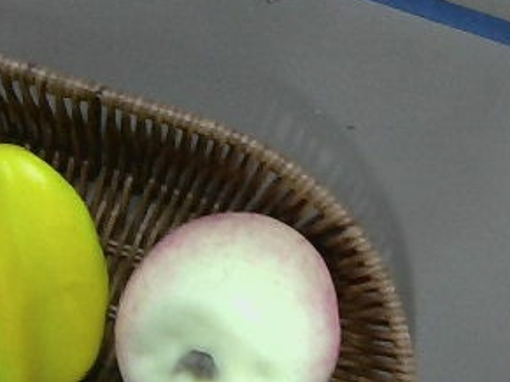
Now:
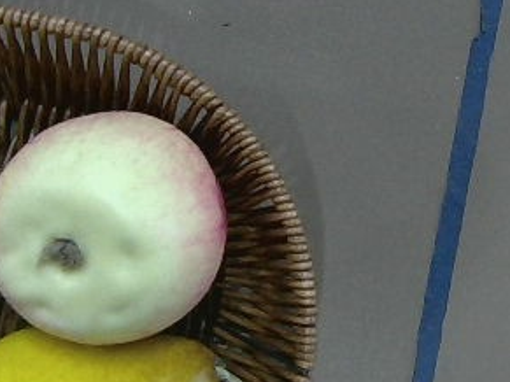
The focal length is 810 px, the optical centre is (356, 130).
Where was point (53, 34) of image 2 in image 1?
[199, 134]
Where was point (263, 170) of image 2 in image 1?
[384, 291]
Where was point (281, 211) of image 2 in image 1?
[394, 330]
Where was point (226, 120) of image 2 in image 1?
[355, 238]
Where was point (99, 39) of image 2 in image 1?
[244, 146]
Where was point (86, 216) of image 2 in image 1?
[228, 335]
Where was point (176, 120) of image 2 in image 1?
[300, 223]
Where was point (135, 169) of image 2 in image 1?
[275, 290]
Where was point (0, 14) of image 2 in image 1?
[153, 111]
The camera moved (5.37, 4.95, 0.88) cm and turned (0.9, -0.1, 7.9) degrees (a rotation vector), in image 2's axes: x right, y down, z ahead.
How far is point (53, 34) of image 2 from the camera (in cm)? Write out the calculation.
In image 1: (199, 134)
Lens distortion: small
Corrected for the turn = (199, 134) rotated by (-0.9, 0.1, -7.9) degrees = (203, 168)
Disparity in x = 203 − 53 = 150 px
Pixels from centre = 203 − 356 = -153 px
Depth = (focal length × move right − pixels from centre × move ahead) / disparity = (810 × 5.37 − (-153) × 0.88) / 150 = (4349.7 − (-134.64)) / 150 = 4484.34 / 150 = 29.9 cm
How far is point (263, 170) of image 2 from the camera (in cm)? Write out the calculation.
In image 1: (384, 291)
Lens distortion: small
Corrected for the turn = (384, 291) rotated by (-0.9, 0.1, -7.9) degrees = (408, 299)
Disparity in x = 408 − 263 = 145 px
Pixels from centre = 408 − 356 = 52 px
Depth = (focal length × move right − pixels from centre × move ahead) / disparity = (810 × 5.37 − 52 × 0.88) / 145 = (4349.7 − 45.76) / 145 = 4303.94 / 145 = 29.7 cm
